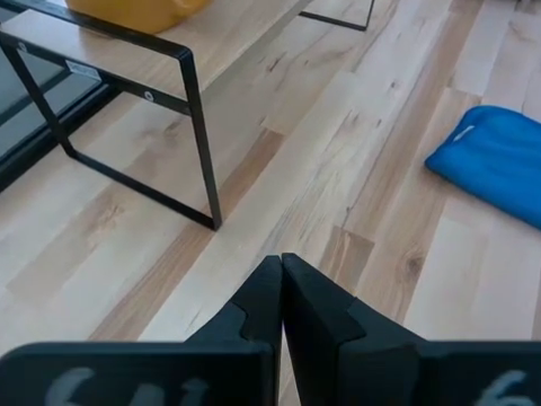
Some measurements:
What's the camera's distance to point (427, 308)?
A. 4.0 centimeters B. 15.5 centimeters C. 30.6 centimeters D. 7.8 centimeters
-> C
